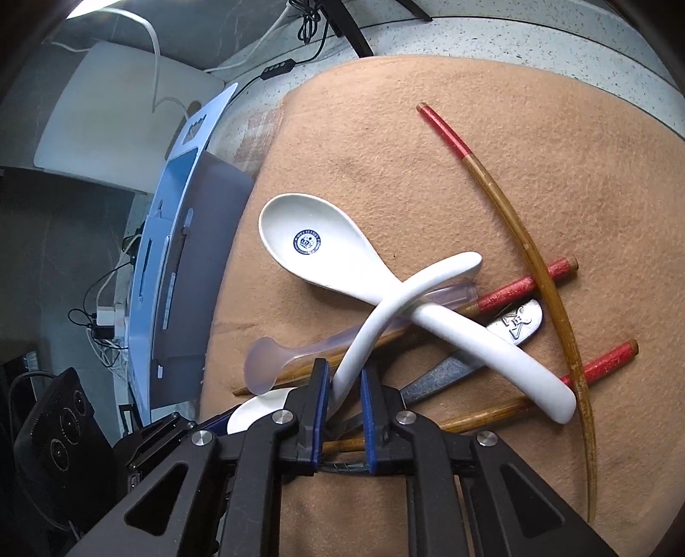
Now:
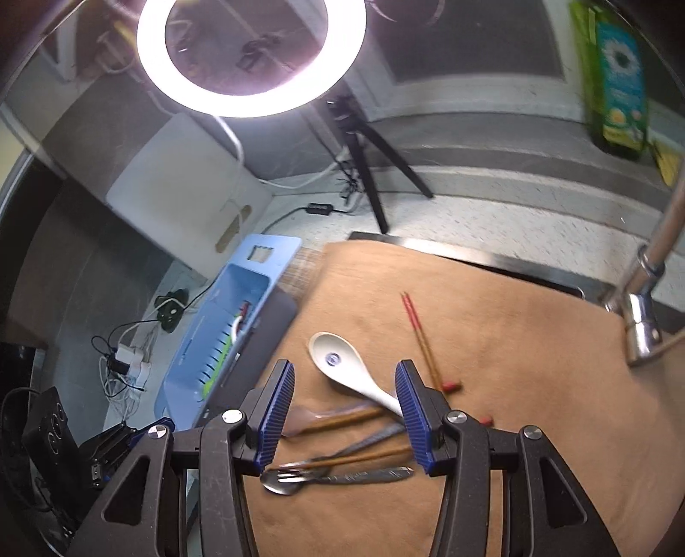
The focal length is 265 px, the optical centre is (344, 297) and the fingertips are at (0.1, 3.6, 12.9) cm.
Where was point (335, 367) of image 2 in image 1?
[311, 257]
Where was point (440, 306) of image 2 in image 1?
[495, 118]
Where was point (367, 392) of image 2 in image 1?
[380, 298]
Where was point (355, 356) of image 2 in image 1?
[347, 229]
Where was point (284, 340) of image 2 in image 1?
[237, 234]
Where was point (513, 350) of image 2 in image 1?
[647, 205]
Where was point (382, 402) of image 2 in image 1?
[412, 315]
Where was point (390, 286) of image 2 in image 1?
[391, 102]
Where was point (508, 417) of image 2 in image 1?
[656, 342]
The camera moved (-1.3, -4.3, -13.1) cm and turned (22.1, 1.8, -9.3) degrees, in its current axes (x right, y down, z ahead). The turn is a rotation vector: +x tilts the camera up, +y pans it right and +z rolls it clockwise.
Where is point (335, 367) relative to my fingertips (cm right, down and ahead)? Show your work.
Match in image 1: (311, 257)
Lens distortion: small
With the camera's turn undone = (311, 257) rotated by (-22.1, -1.8, 9.3) degrees = (301, 355)
Shift in x = 301 − 335 = -34 px
Pixels from centre = 301 − 344 = -43 px
Depth = (focal length × move right − pixels from centre × move ahead) ÷ shift = (265 × (-1.3) − (-43) × (-13.1)) ÷ (-34) = (-344.5 − 563.3) ÷ (-34) = -907.8 ÷ (-34) = 26.7 cm
Right of the camera = (x − centre x) × depth ÷ focal length = (335 − 344) × 26.7 ÷ 265 = -0.9 cm
Down from the camera = (y − centre y) × depth ÷ focal length = (367 − 297) × 26.7 ÷ 265 = 7.1 cm
From the fingertips = (right, down, depth) − fingertips = (-0.9, 7.1, 26.7) − (0.1, 3.6, 12.9) = (-1.0, 3.5, 13.8) cm
Between the fingers? no
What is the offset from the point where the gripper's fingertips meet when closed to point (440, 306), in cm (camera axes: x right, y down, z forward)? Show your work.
Match in image 1: (495, 118)
Lens distortion: too large to triangulate
Estimated depth ≈ 25.0 cm
Right of the camera ≈ 9.5 cm
Down from the camera ≈ 0.8 cm
From the fingertips = (right, down, depth) − fingertips = (9.5, 0.8, 25.0) − (0.1, 3.6, 12.9) = (9.4, -2.8, 12.1) cm
Between the fingers? no
